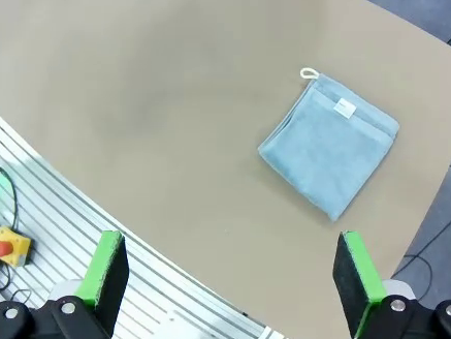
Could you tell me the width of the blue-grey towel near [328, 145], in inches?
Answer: 6.6in
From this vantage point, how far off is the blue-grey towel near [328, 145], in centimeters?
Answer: 58.7cm
